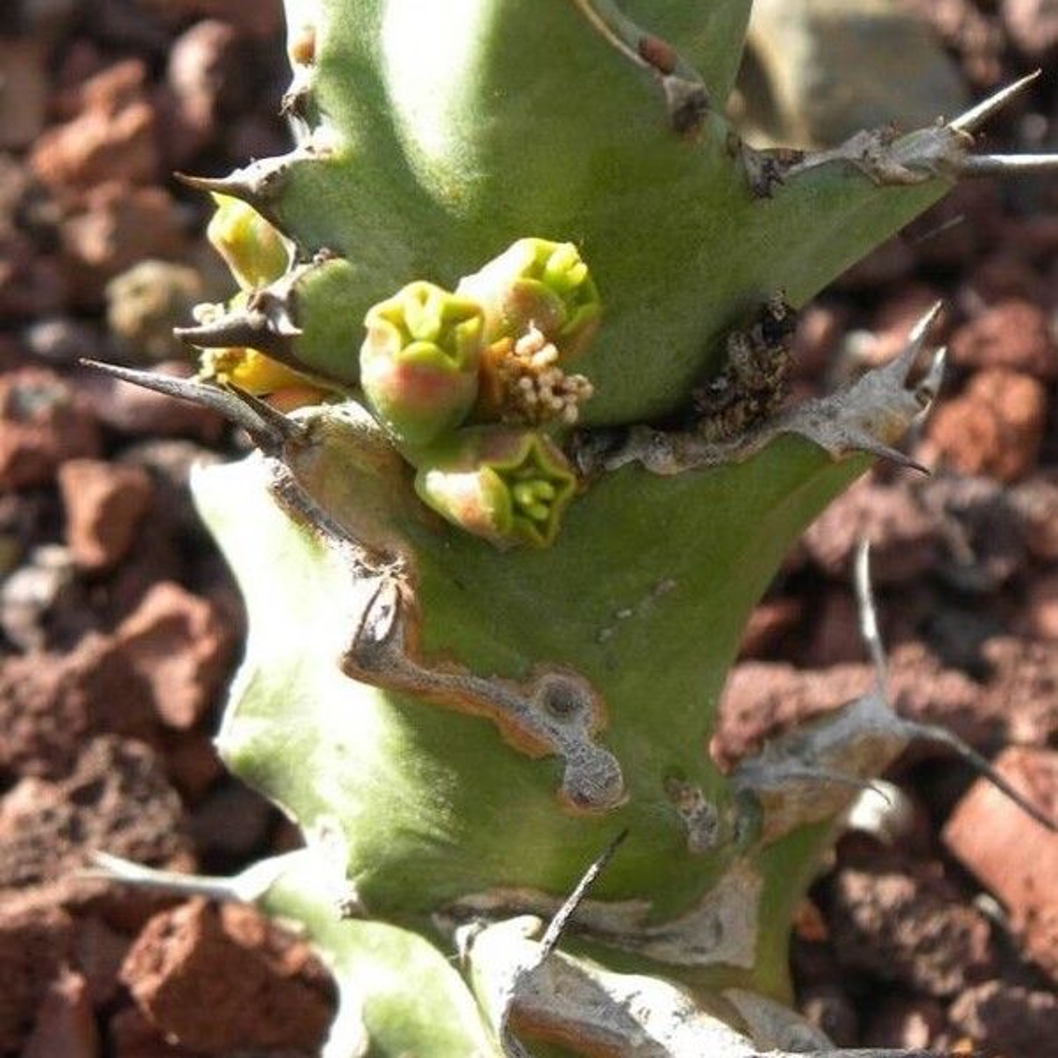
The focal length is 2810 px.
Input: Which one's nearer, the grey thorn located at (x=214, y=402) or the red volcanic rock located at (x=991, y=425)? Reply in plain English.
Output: The grey thorn, it seems.
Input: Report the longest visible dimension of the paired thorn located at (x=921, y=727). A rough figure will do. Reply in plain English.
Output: Roughly 1 inch at its longest.
